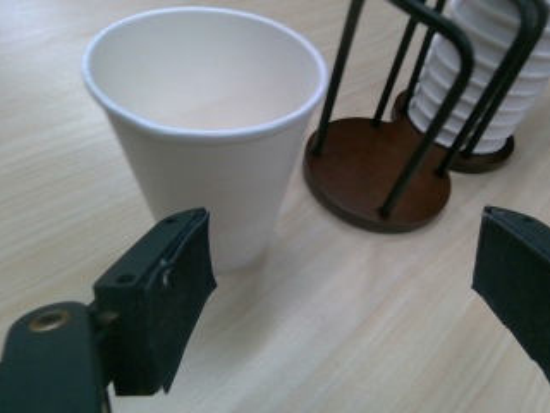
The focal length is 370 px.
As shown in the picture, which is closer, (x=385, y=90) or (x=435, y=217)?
(x=435, y=217)

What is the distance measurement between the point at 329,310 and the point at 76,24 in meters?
0.34

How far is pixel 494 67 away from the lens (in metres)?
0.23

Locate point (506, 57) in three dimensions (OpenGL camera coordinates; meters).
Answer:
(0.127, 0.082, -0.193)

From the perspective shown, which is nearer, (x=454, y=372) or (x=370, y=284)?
(x=454, y=372)

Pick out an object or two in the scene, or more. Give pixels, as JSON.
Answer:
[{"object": "dark wire cup holder", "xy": [373, 172]}, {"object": "single white paper cup", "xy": [208, 129]}]

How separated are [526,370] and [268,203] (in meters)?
0.17

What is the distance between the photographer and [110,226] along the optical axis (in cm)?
22.2

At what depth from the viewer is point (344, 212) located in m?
0.23

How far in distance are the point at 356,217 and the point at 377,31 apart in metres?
0.29

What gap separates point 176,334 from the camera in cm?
8.3

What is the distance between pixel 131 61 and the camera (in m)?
0.16

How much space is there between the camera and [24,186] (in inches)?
9.17

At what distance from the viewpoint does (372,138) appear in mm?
280

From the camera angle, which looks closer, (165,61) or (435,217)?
(165,61)

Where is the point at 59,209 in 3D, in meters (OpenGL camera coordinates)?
(-0.123, -0.002, -0.226)

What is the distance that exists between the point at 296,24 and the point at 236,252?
1.047ft

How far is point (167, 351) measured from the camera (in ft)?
0.26
